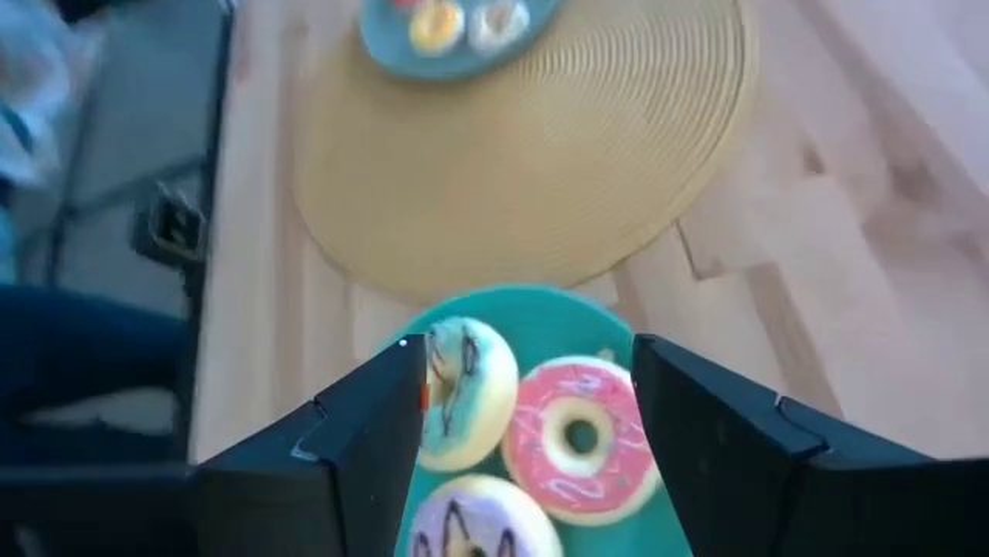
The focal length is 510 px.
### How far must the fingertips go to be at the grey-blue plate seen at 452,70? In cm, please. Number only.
33

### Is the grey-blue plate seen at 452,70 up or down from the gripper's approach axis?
up

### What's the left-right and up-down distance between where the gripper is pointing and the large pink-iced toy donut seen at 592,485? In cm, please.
right by 4, down by 12

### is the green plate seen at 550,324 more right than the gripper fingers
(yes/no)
yes

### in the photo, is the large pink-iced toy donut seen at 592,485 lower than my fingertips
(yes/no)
yes

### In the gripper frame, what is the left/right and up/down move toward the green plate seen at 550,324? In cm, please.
right by 2, down by 7

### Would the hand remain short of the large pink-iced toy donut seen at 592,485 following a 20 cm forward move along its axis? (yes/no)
no

